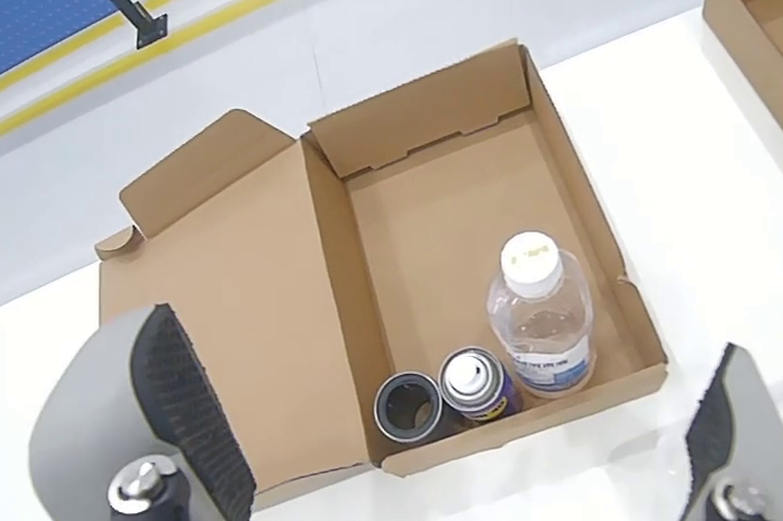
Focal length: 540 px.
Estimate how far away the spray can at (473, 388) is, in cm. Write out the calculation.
Real size ≈ 4.2 cm
Opposite edges: (449, 404), (504, 369)
Size in pixels = sqrt((504 - 449)^2 + (404 - 369)^2) = 65 px
Distance = focal length * real size / size in pixels = 540 * 4.2 / 65 = 34.9 cm
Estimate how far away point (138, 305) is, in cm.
52.2
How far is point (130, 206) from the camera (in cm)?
51.7
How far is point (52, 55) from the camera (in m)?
2.10
